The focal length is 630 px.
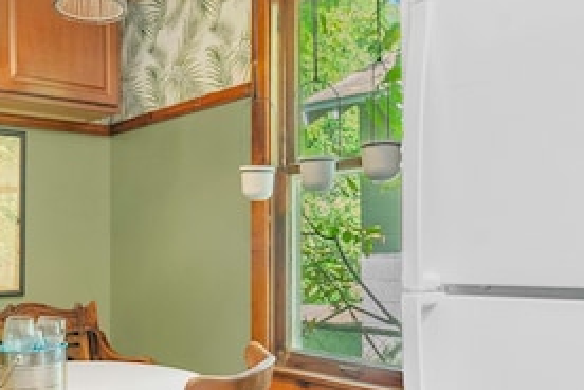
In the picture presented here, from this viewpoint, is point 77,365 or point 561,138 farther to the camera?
point 77,365

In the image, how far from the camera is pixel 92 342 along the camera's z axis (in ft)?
9.69

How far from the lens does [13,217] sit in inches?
112

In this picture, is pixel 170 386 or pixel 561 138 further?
pixel 170 386

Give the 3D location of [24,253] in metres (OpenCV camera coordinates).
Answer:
(-1.28, 0.28, 2.88)

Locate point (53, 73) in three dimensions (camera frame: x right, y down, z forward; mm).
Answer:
(-1038, -519, 2682)

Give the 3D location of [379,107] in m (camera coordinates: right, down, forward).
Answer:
(0.29, -0.29, 2.22)

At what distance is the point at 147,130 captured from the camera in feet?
9.90

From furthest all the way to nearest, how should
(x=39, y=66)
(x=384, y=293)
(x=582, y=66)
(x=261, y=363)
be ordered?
(x=39, y=66) > (x=384, y=293) > (x=261, y=363) > (x=582, y=66)

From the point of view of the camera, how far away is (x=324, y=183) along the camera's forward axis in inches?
80.9

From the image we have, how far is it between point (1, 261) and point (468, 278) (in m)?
2.38

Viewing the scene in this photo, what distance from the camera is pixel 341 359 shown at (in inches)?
89.9

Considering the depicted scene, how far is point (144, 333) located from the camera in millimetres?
2953

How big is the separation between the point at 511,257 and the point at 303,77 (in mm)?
1580

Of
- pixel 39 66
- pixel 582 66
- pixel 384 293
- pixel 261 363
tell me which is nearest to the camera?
pixel 582 66

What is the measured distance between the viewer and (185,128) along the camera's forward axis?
2810 millimetres

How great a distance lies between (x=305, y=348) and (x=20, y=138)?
5.49ft

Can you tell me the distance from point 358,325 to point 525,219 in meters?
1.31

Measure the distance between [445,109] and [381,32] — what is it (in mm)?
1155

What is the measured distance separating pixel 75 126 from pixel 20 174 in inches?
14.7

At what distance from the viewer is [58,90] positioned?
269cm

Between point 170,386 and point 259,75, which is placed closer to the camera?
point 170,386

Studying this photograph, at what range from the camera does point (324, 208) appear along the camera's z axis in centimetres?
240
